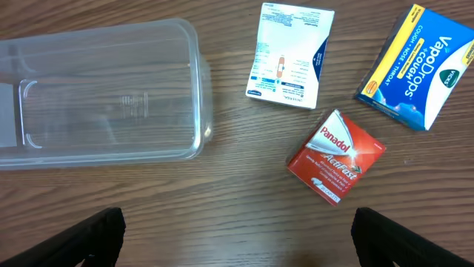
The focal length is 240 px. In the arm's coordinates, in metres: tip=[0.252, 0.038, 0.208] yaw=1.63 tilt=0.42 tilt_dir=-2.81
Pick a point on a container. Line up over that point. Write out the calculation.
Container: at (106, 93)
Where the gripper would land: (255, 155)
Error right in the image ≈ -0.212 m
Error up in the image ≈ 0.083 m
Image right, in the arm's axes = (cos(yaw), sin(yaw)) = (cos(1.63), sin(1.63)) = (-0.059, 0.998)
Image up, in the arm's axes = (-sin(yaw), cos(yaw)) = (-0.998, -0.059)
Move = error right × image right + error up × image up = -0.212 × (-0.059, 0.998) + 0.083 × (-0.998, -0.059) = (-0.070, -0.216) m
Target = tip + move = (0.252, 0.038) + (-0.070, -0.216) = (0.182, -0.178) m
Distance to move = √((-0.070)² + (-0.216)²) = 0.227 m
Lined up already (within 0.02 m)? 0.227 ≥ 0.02, so no
